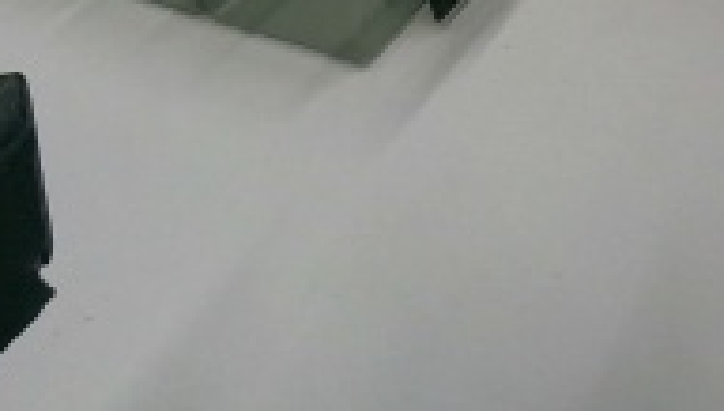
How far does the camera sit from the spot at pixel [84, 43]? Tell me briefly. That's 10.5 inches.
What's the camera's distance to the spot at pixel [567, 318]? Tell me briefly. Roughly 6.5 inches.
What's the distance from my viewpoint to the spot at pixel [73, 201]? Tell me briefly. Approximately 8.4 inches.
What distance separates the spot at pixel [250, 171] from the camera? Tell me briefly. 8.3 inches or so.
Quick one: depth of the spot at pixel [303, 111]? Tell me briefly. 8.7 inches.
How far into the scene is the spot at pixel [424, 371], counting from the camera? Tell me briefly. Depth: 6.4 inches.
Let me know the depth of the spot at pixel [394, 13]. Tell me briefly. The camera is 9.1 inches from the spot at pixel [394, 13].
